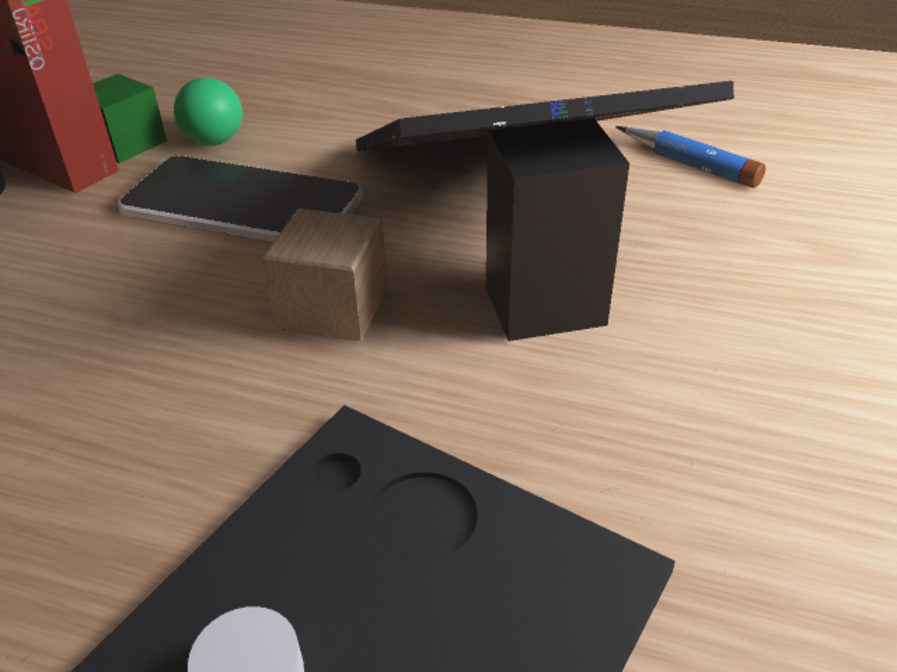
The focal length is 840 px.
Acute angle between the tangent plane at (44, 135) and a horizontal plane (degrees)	90
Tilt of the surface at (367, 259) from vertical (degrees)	1
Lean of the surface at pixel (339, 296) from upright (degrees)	0
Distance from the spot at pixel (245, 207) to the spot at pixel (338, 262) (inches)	6
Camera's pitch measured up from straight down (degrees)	50
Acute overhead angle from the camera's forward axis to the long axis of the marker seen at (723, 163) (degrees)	47
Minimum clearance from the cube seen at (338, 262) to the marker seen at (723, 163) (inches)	9
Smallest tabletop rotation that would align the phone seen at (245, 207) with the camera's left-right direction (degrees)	18
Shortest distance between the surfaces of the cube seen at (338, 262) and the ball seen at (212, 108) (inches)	7
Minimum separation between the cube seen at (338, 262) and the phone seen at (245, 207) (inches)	1
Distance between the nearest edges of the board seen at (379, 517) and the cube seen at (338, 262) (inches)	2
